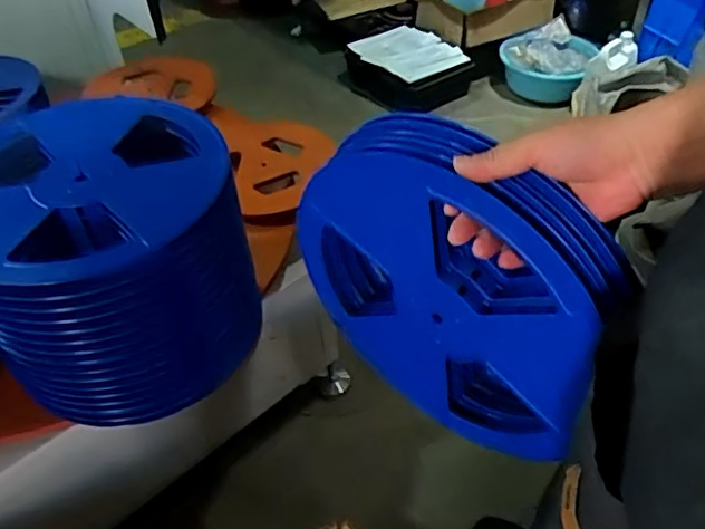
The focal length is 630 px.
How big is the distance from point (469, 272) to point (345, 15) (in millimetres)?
2225

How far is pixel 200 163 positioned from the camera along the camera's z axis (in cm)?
73.9

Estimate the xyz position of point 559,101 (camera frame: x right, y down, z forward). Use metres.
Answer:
(0.749, -0.591, 2.244)

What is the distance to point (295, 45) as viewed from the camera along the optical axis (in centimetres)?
253.1

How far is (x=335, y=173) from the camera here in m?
0.525

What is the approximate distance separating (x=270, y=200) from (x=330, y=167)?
577 mm

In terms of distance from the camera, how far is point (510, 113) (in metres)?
2.241

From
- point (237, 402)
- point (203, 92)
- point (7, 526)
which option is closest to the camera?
point (7, 526)

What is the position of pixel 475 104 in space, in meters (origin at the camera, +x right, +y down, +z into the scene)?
(0.462, -0.598, 2.333)

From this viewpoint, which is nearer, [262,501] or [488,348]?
[488,348]

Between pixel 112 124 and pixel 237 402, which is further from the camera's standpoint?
pixel 237 402

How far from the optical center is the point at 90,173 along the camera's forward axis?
0.737m

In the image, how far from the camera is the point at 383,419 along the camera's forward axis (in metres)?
1.363

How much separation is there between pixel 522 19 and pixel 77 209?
81.64 inches

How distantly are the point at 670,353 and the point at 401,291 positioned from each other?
33.5 centimetres

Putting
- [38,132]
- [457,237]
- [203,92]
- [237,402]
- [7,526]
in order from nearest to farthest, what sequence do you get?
[457,237], [38,132], [7,526], [237,402], [203,92]

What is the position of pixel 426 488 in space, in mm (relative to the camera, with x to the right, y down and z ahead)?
(153, 460, 1288)

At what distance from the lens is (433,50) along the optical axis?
2.277 m

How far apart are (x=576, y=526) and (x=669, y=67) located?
4.712 ft

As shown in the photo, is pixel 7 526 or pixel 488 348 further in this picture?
pixel 7 526

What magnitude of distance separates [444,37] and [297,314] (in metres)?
1.563

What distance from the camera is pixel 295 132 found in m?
1.190

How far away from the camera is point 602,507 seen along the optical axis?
1.150 feet
